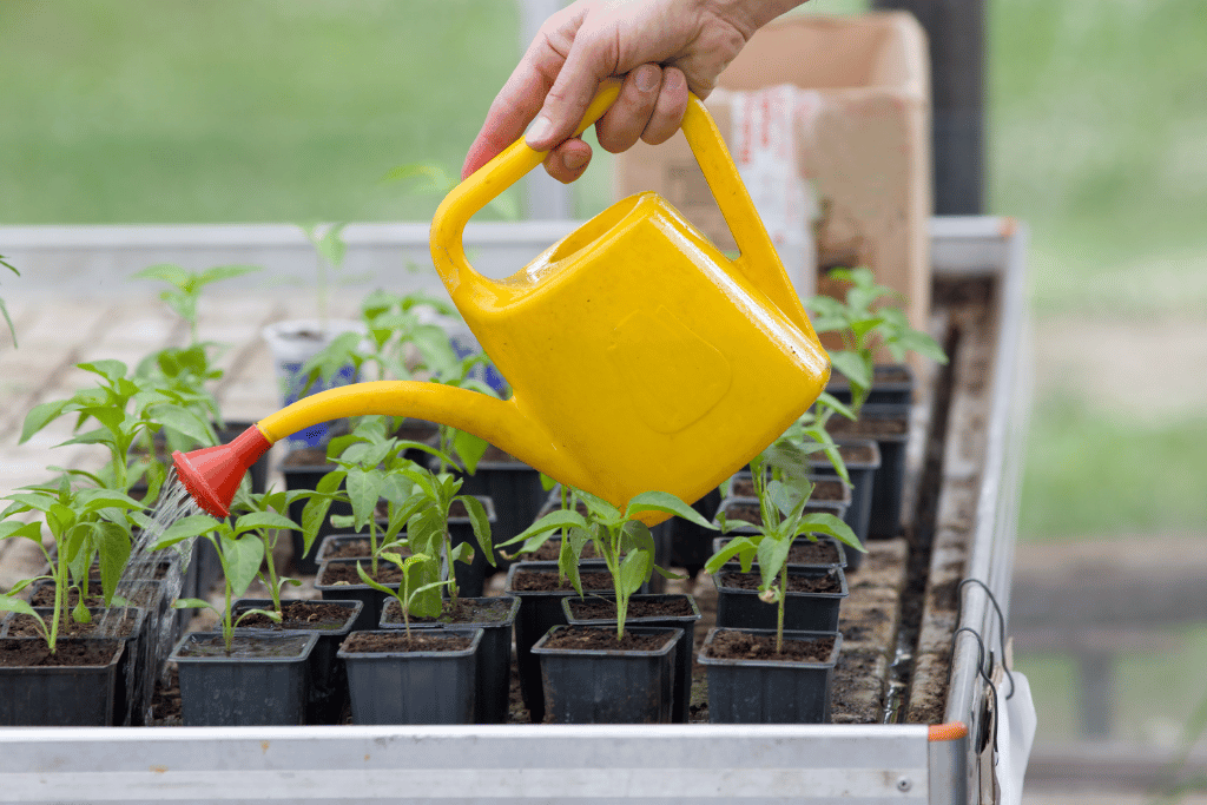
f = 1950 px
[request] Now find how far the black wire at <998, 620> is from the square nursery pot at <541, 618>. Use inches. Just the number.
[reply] 11.4
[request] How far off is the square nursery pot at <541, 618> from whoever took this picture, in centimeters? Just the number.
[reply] 121.5
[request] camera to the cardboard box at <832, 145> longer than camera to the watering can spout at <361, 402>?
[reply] yes
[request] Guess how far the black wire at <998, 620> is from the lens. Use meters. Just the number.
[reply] 1.237
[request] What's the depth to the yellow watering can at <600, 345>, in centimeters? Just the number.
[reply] 113.1
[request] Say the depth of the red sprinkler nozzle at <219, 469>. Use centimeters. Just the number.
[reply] 111.9
